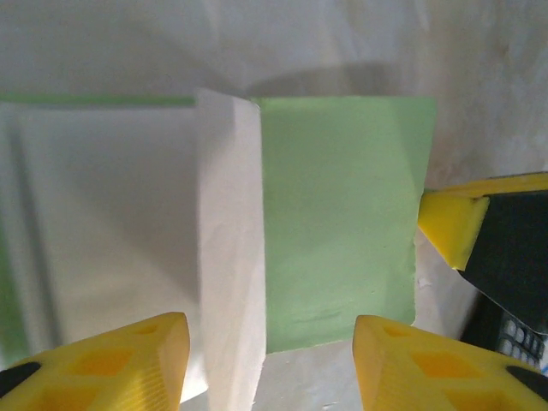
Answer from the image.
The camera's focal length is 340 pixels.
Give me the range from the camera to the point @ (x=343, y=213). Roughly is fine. 5 inches
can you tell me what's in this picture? a green sheet or folder with white paper partly folded over it lies on a pale marbled surface, with yellow gripper fingers at the bottom and a yellow and black object on the right.
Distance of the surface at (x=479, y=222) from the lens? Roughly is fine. 5 inches
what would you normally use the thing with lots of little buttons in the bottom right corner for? it looks like a keypad or remote, so you'd press its buttons to enter or control something.
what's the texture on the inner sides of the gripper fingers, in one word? ridged
